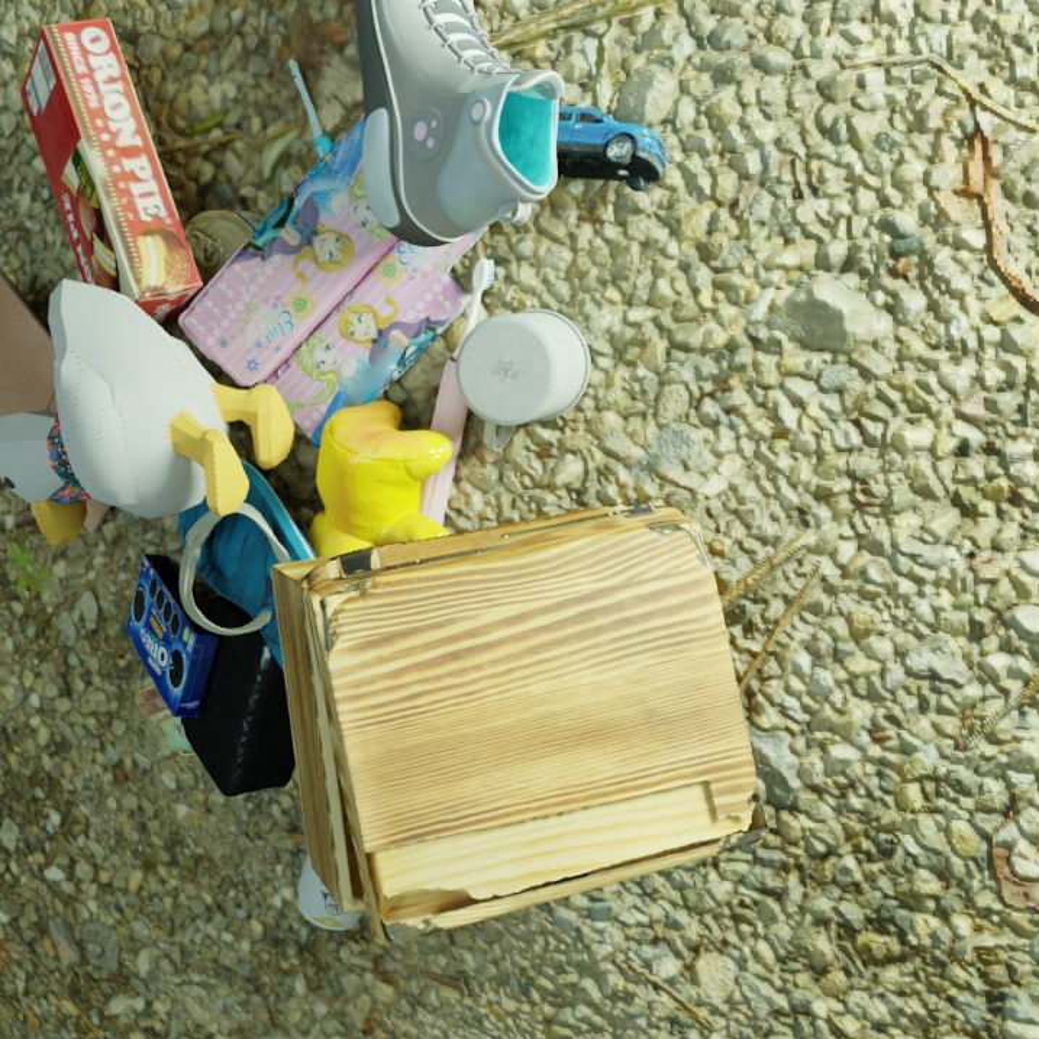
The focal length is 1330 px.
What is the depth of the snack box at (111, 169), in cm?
109.0
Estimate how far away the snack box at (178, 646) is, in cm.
116.5
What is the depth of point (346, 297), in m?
1.017
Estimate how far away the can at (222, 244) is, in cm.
109.7
